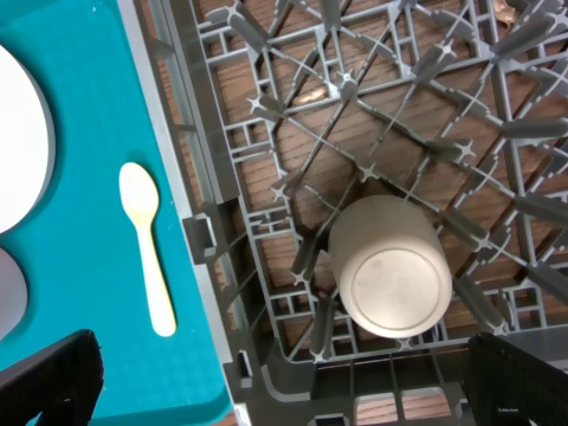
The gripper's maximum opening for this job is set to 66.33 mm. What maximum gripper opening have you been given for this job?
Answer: 66.33 mm
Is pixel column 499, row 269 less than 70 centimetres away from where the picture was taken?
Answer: yes
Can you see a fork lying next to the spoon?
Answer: No, there is no fork next to the spoon.
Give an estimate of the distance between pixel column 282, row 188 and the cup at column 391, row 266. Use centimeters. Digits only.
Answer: 8.1
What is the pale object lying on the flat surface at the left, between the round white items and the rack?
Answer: A spoon
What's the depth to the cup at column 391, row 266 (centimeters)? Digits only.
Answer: 19.3
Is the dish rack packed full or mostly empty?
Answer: Mostly empty
